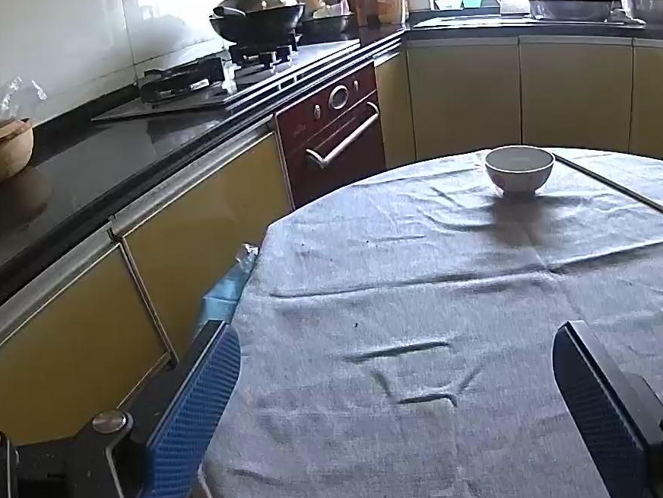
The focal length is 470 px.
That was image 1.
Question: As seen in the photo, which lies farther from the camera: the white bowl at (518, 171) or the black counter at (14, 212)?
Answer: white bowl

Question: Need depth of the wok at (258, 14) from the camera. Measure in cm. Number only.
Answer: 119.2

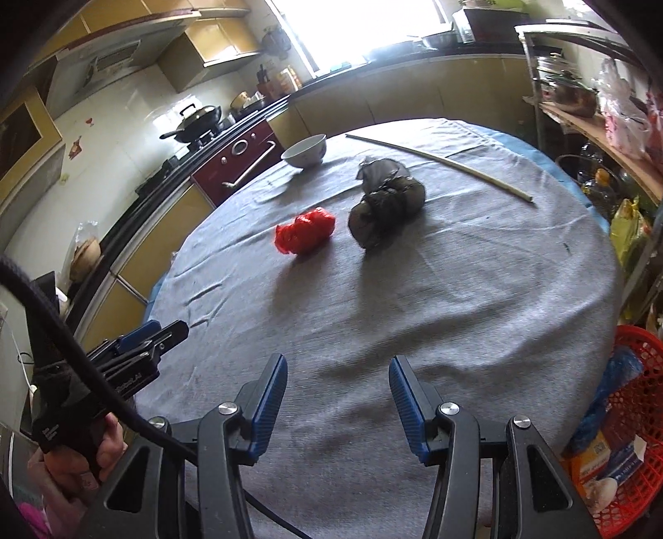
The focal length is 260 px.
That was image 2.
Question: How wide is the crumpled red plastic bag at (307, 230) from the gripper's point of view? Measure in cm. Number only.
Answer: 4.9

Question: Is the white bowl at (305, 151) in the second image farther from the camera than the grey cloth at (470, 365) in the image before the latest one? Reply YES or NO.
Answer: YES

